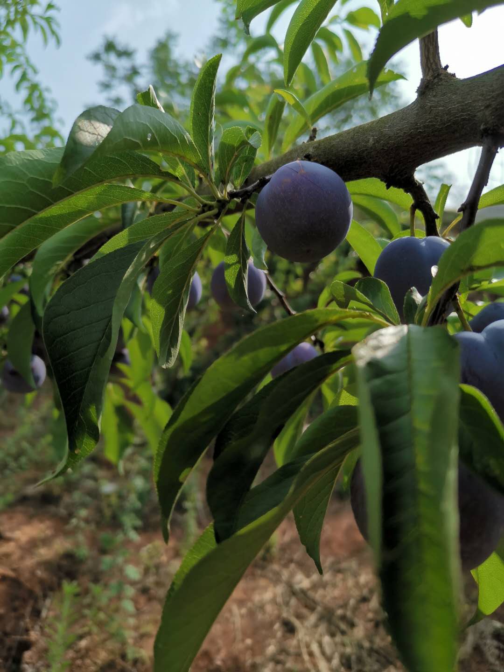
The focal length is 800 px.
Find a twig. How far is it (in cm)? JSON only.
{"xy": [479, 181], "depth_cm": 34.1}
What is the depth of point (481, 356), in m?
0.307
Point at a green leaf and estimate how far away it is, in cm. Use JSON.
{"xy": [91, 337], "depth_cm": 34.6}
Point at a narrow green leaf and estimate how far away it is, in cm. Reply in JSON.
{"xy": [228, 395], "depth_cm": 29.5}
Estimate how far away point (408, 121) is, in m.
0.377
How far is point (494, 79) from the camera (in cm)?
35.1
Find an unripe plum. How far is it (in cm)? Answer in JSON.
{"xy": [304, 212], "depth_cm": 37.0}
